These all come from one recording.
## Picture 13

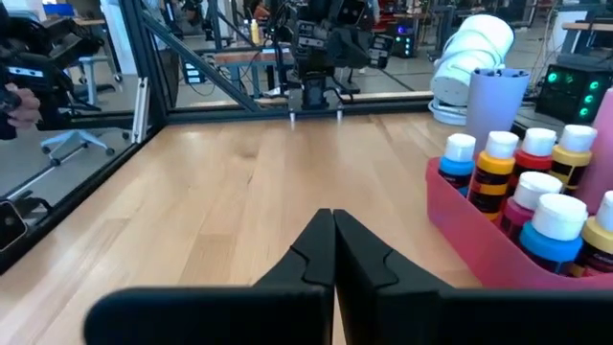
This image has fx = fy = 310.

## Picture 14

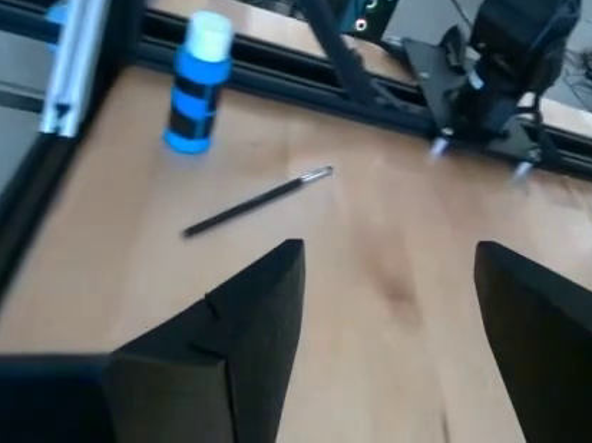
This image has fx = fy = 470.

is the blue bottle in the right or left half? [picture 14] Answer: left
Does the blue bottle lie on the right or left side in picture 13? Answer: right
